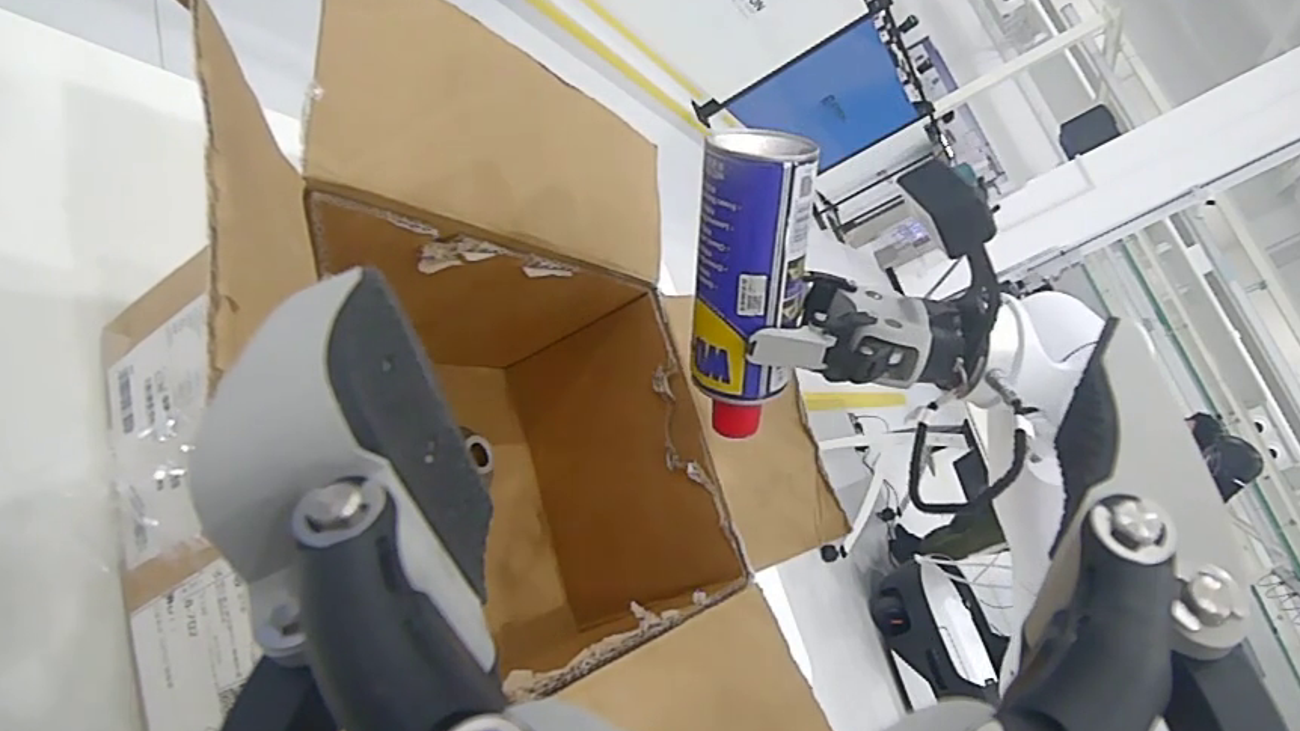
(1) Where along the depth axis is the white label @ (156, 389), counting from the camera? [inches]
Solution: 13 inches
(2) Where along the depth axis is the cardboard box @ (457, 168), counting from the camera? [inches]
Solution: 15 inches
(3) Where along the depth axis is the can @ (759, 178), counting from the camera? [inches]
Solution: 15 inches
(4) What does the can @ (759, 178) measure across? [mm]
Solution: 65 millimetres
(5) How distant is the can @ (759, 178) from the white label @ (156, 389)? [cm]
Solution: 31 centimetres
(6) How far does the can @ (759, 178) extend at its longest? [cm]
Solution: 19 centimetres
